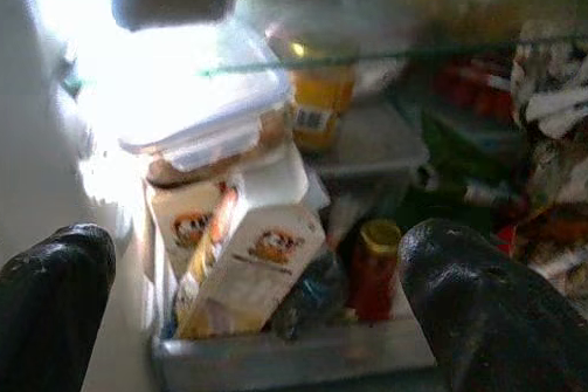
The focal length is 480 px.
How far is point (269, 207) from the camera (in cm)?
34.0
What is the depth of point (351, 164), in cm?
39.9
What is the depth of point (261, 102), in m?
0.326
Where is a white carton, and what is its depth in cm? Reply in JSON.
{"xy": [263, 236], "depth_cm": 35.4}
